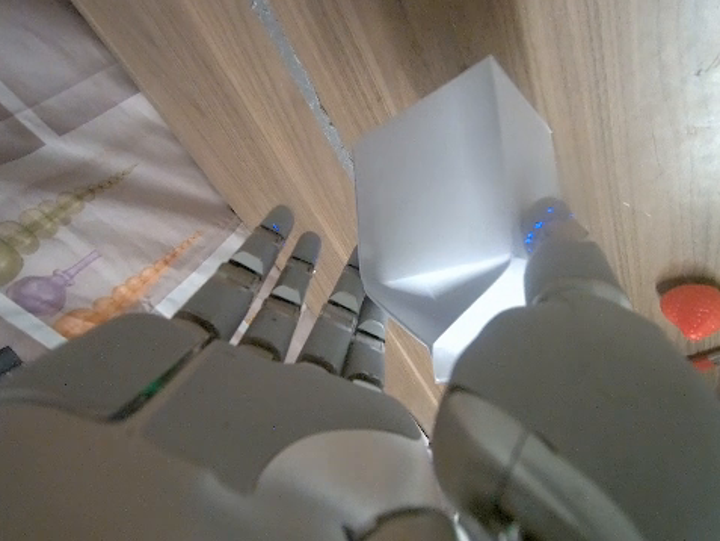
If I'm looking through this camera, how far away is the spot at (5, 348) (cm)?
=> It's about 33.8 centimeters away.
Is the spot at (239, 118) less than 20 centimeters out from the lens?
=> No.
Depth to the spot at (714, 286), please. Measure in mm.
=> The camera is 263 millimeters from the spot at (714, 286).
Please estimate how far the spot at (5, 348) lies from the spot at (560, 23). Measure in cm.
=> Roughly 55.0 centimeters.
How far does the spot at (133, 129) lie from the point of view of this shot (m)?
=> Maybe 0.447 meters.
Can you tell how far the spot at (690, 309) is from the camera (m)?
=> 0.264 meters, roughly.
